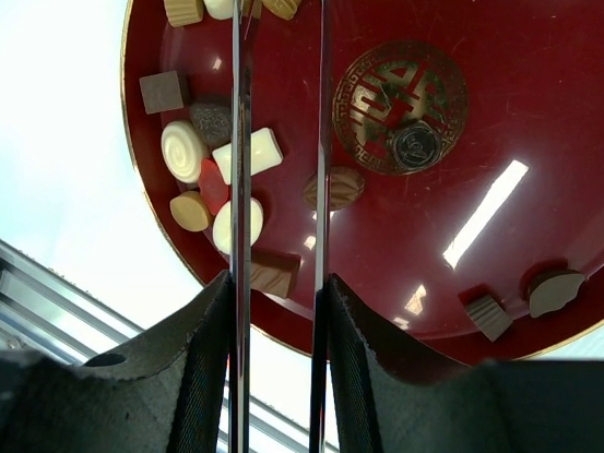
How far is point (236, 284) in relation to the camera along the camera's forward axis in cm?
13.4

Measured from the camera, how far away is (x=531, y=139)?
0.224 metres

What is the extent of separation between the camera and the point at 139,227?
28.7cm

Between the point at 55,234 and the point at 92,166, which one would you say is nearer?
the point at 92,166

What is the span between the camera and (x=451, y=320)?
0.260 metres

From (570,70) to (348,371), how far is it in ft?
0.674

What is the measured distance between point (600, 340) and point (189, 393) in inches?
10.37

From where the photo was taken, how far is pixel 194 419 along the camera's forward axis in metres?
0.078

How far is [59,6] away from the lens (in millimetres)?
253

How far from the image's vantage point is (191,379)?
0.245 feet

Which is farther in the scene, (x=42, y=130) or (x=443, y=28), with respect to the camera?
(x=42, y=130)

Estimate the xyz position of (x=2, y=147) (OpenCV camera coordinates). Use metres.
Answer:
(-0.209, -0.055, 0.289)

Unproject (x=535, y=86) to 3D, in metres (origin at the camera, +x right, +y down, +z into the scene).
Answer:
(0.116, -0.070, 0.217)

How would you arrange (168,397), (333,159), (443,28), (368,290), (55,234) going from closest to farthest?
(168,397)
(443,28)
(333,159)
(368,290)
(55,234)

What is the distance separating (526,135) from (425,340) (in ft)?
0.430

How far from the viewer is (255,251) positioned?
26.6 centimetres

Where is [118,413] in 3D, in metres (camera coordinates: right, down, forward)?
(-0.021, 0.022, 0.049)

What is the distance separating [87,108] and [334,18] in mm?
164

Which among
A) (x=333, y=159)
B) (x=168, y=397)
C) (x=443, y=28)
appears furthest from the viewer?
(x=333, y=159)

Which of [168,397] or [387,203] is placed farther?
[387,203]

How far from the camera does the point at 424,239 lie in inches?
9.83

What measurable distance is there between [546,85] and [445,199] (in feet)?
0.241

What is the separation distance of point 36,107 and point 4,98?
25 mm
